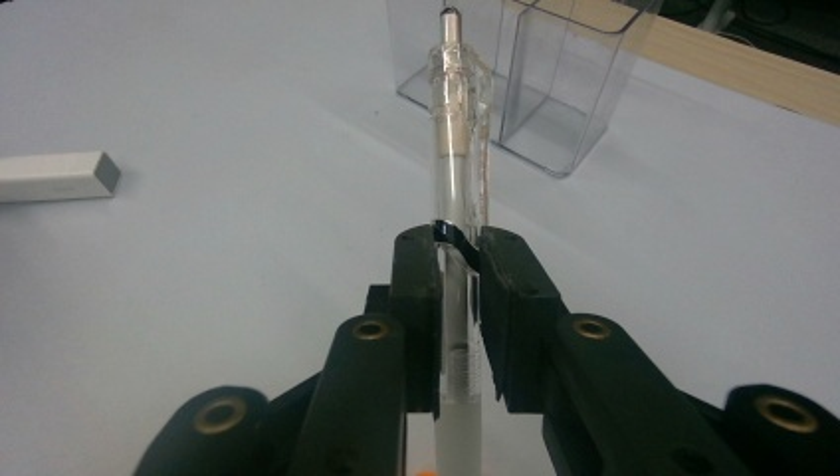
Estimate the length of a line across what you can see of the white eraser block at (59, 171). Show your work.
Real size ≈ 2.4 cm
Endpoints: (58, 155), (61, 199)
Size in pixels = √((61 - 58)² + (199 - 155)²) = 44 px
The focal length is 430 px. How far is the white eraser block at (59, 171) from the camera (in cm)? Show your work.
Distance from the camera = focal length · real size / size in pixels = 430 · 2.4 / 44 = 23.5 cm
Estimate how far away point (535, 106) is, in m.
0.217
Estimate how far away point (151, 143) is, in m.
0.267
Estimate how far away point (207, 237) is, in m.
0.225
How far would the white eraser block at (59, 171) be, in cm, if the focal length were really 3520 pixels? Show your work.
Distance from the camera = focal length · real size / size in pixels = 3520 · 2.4 / 44 = 192.0 cm
